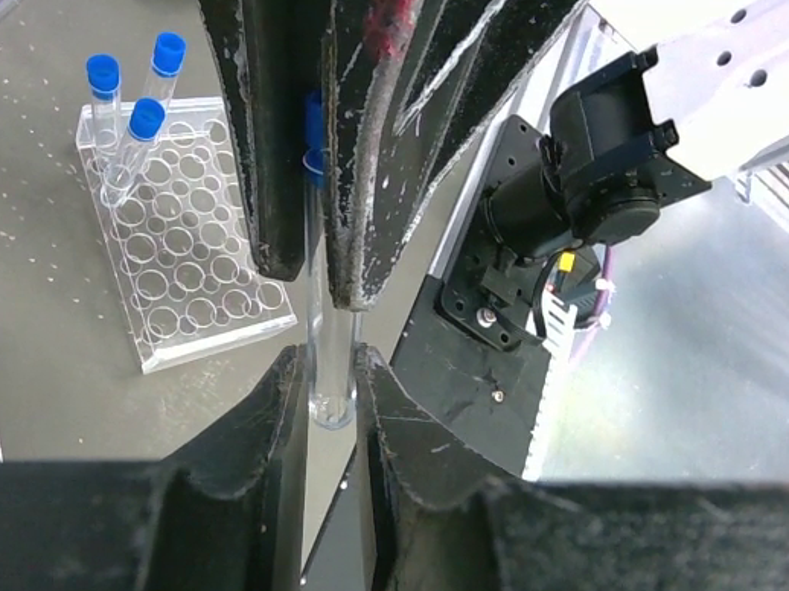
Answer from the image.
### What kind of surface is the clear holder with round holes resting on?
It is resting on a plain grey tabletop.

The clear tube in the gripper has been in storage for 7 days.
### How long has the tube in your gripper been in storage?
7 days

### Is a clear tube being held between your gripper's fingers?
Yes, your fingers are gripping a clear tube.

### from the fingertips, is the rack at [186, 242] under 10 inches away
Yes

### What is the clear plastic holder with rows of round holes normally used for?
It is used to hold test tubes upright.

